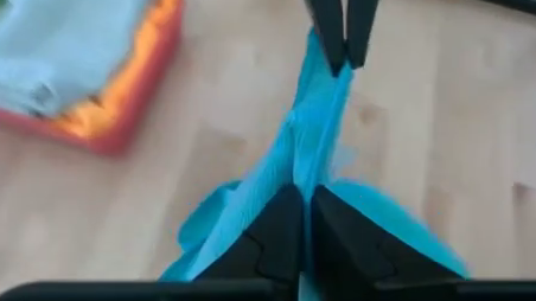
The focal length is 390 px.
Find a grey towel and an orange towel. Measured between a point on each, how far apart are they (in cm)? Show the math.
Grey towel: pixel (49, 52), depth ≈ 32.3 cm
Orange towel: pixel (89, 120), depth ≈ 29.8 cm
Offset in the image plane ≈ 7.5 cm
Depth offset = 32.3 − 29.8 = 2.5 cm
Straight-line distance = √(offset in the image plane² + depth offset²) = √(7.5² + 2.5²) = 7.9 cm
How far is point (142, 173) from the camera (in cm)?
35.9
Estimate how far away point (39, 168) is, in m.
0.350
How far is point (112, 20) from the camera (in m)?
0.345
